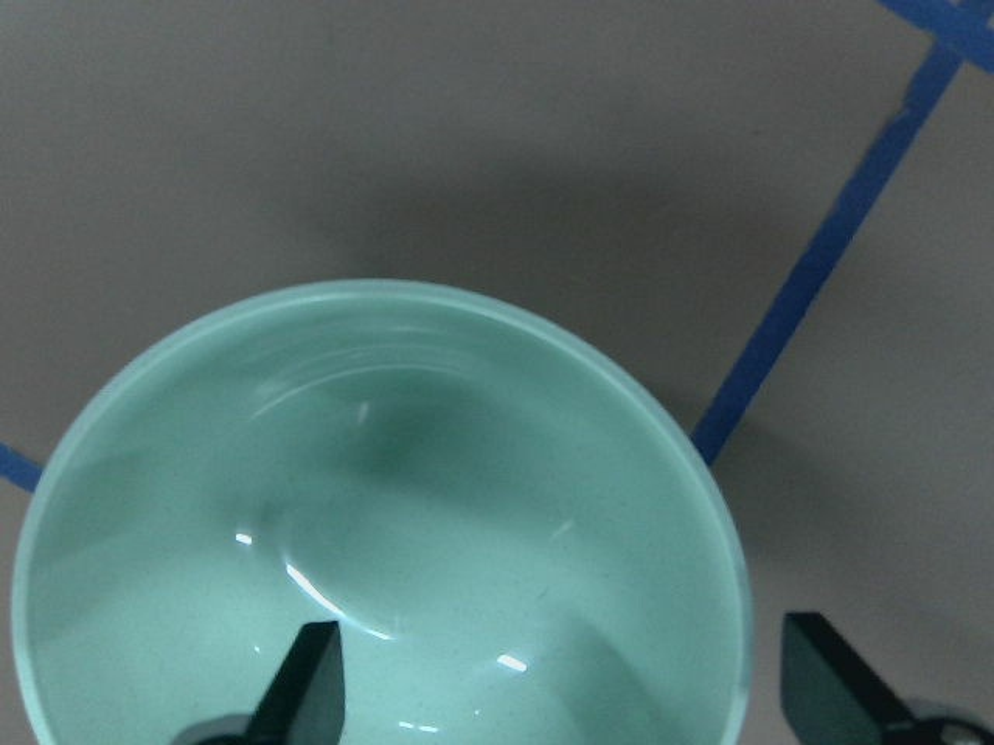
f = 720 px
Aiming the end effector at the green bowl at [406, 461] requires, in the camera image, a move up.
In the gripper's forward direction, the gap from the tips to the green bowl measures 3.8 cm.
Taken left-right from the claw, the green bowl is located 3.8 cm left.
